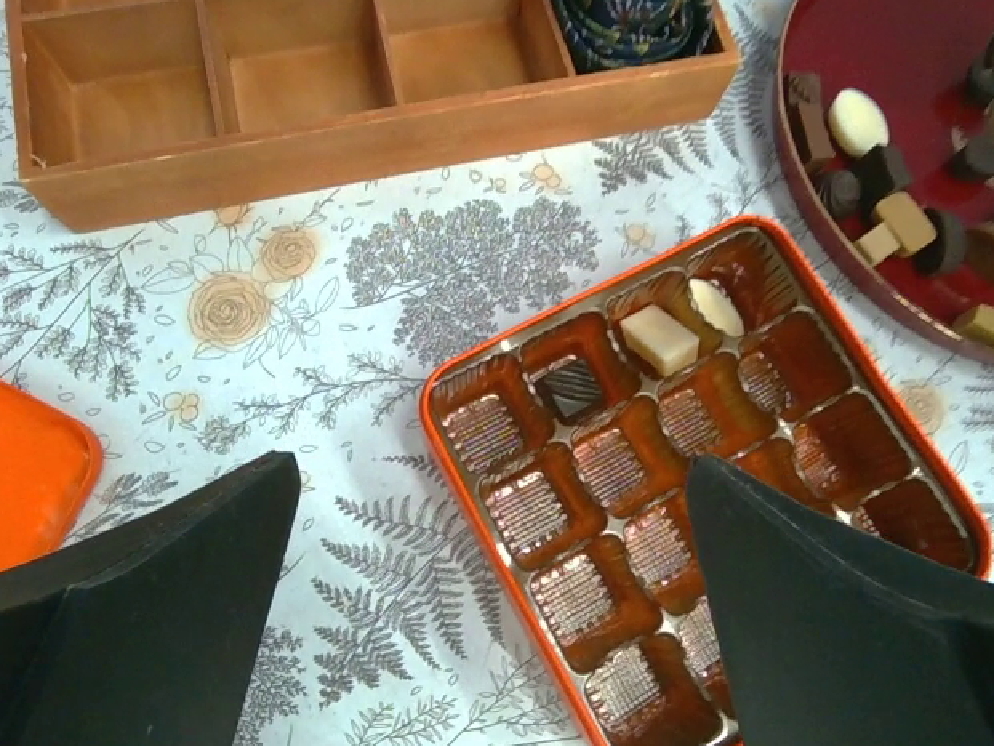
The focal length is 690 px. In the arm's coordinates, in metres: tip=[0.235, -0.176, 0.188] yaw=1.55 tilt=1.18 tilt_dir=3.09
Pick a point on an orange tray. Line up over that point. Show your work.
Orange tray: pixel (785, 405)
Where the gripper would land: (474, 521)
Gap right in the image ≈ 0.149 m
Gap up in the image ≈ 0.059 m
Image right, in the arm's axes = (cos(yaw), sin(yaw)) = (cos(1.55), sin(1.55)) = (0.021, 1.000)
Image up, in the arm's axes = (-sin(yaw), cos(yaw)) = (-1.000, 0.021)
Move = gap right * image right + gap up * image up = 0.149 * (0.021, 1.000) + 0.059 * (-1.000, 0.021) = (-0.056, 0.150) m
New position = tip + move = (0.235, -0.176) + (-0.056, 0.150) = (0.179, -0.026) m
Length of the move = sqrt((-0.056)^2 + 0.150^2) = 0.160 m
Lined up to begin with (within 0.02 m)? 0.160 >= 0.02, so no
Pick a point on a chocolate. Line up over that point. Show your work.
Chocolate: pixel (940, 258)
Where the gripper would land: (474, 521)
Gap right in the image ≈ 0.240 m
Gap up in the image ≈ 0.138 m
Image right, in the arm's axes = (cos(yaw), sin(yaw)) = (cos(1.55), sin(1.55)) = (0.021, 1.000)
Image up, in the arm's axes = (-sin(yaw), cos(yaw)) = (-1.000, 0.021)
Move = gap right * image right + gap up * image up = 0.240 * (0.021, 1.000) + 0.138 * (-1.000, 0.021) = (-0.133, 0.243) m
New position = tip + move = (0.235, -0.176) + (-0.133, 0.243) = (0.102, 0.067) m
Length of the move = sqrt((-0.133)^2 + 0.243^2) = 0.277 m
Lined up to begin with (within 0.02 m)? 0.277 >= 0.02, so no
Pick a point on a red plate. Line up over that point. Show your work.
Red plate: pixel (887, 40)
Where the gripper would land: (474, 521)
Gap right in the image ≈ 0.247 m
Gap up in the image ≈ 0.291 m
Image right, in the arm's axes = (cos(yaw), sin(yaw)) = (cos(1.55), sin(1.55)) = (0.021, 1.000)
Image up, in the arm's axes = (-sin(yaw), cos(yaw)) = (-1.000, 0.021)
Move = gap right * image right + gap up * image up = 0.247 * (0.021, 1.000) + 0.291 * (-1.000, 0.021) = (-0.286, 0.253) m
New position = tip + move = (0.235, -0.176) + (-0.286, 0.253) = (-0.051, 0.077) m
Length of the move = sqrt((-0.286)^2 + 0.253^2) = 0.382 m
Lined up to begin with (within 0.02 m)? 0.382 >= 0.02, so no
